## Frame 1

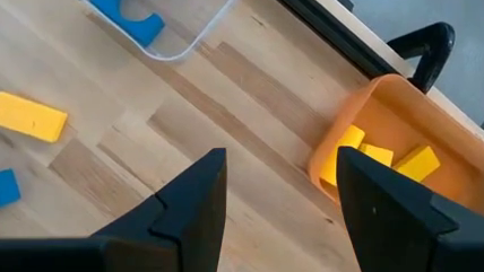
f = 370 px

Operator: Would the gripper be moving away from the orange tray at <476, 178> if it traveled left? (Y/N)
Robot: Y
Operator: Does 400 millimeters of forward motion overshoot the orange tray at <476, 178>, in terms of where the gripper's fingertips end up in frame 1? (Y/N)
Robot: Y
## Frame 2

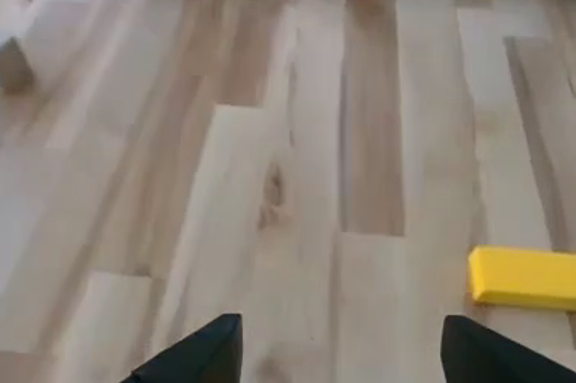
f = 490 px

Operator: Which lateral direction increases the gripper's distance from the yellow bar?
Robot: left
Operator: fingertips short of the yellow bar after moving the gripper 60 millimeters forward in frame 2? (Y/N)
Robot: Y
